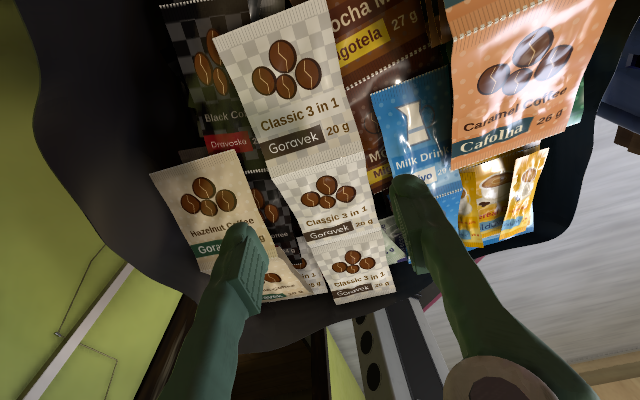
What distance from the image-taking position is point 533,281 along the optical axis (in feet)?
4.024

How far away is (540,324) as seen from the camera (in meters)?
1.416

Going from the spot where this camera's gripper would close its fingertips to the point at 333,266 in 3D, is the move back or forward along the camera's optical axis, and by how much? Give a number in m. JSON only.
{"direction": "forward", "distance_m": 0.155}

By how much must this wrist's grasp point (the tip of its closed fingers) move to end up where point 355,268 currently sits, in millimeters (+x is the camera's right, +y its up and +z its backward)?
(36, -63, -158)

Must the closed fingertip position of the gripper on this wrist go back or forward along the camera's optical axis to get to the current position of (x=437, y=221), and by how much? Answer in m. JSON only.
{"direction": "back", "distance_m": 0.039}

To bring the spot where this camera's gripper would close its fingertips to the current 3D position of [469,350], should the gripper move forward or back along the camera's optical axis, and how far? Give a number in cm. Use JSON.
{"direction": "back", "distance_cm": 7.7}

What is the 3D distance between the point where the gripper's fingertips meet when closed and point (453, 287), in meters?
0.073

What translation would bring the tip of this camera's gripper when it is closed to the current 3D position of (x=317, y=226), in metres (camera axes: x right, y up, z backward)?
(-0.005, -0.012, -0.118)

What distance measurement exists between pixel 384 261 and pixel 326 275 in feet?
0.217

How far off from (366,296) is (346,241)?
0.094m

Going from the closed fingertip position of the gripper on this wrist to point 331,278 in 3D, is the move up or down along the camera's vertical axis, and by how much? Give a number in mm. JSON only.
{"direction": "down", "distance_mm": 76}

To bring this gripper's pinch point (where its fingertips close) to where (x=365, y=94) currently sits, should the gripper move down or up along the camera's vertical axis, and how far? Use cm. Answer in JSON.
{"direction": "up", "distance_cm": 8.9}

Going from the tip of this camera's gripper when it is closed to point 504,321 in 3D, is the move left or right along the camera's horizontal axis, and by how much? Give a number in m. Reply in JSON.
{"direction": "right", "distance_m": 0.038}

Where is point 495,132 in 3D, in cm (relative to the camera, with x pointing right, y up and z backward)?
(12.4, 4.8, -18.8)

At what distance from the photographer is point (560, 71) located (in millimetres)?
160

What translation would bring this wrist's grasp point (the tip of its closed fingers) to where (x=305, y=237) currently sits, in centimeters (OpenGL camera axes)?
(-1.7, -2.4, -12.7)

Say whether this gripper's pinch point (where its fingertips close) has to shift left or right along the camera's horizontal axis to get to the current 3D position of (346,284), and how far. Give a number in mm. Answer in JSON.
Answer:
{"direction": "right", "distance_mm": 28}

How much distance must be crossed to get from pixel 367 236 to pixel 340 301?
0.347 ft

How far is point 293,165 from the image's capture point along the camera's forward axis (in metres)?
0.207

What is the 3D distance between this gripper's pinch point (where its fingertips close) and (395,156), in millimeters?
108
